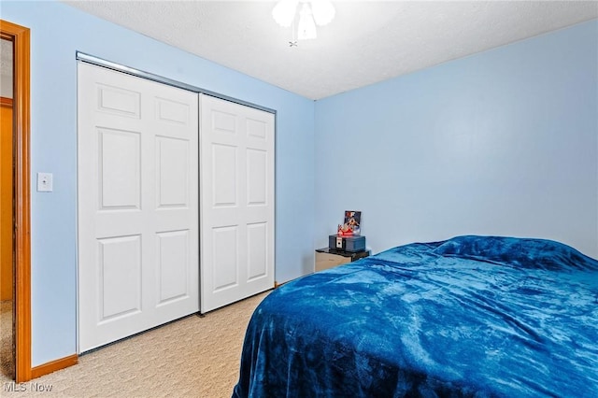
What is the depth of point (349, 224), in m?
3.420
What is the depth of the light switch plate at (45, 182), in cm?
183.7
